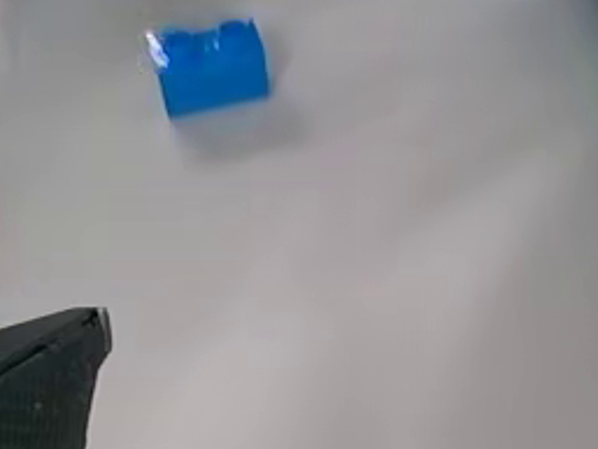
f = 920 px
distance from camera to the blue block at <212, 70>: 26.4 cm.
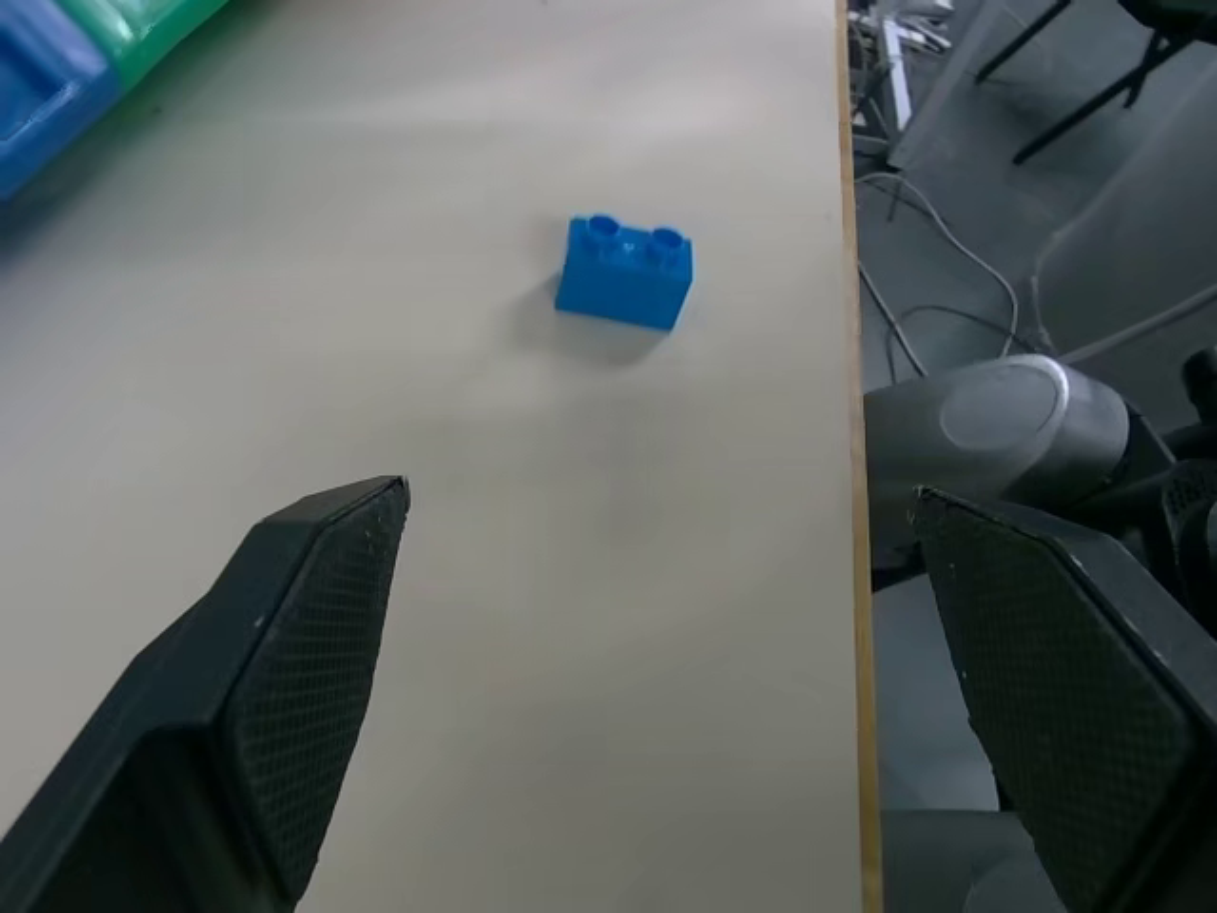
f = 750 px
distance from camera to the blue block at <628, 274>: 18.4 cm.
